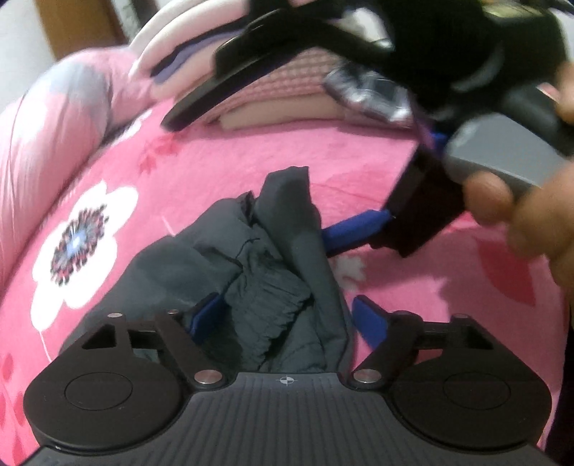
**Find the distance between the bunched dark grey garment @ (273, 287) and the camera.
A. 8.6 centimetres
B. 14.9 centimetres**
B.

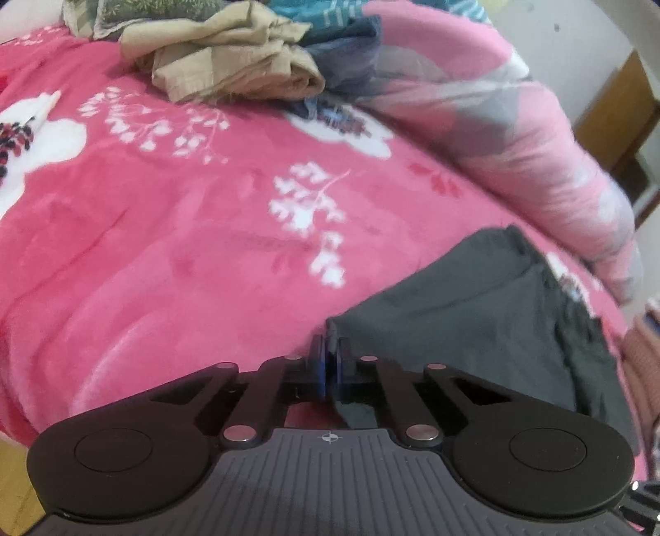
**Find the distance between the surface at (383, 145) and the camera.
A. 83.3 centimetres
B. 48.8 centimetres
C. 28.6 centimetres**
B.

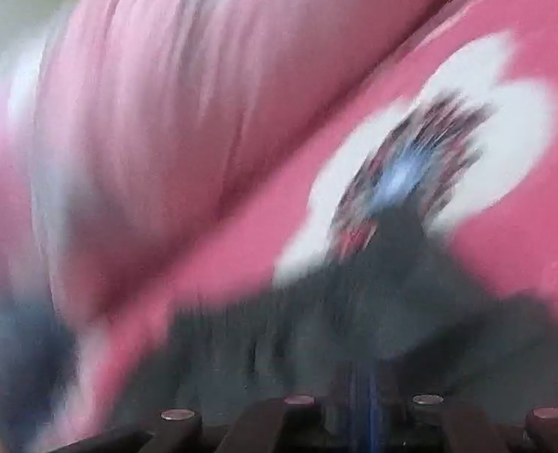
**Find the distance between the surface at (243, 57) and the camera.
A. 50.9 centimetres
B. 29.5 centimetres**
A.

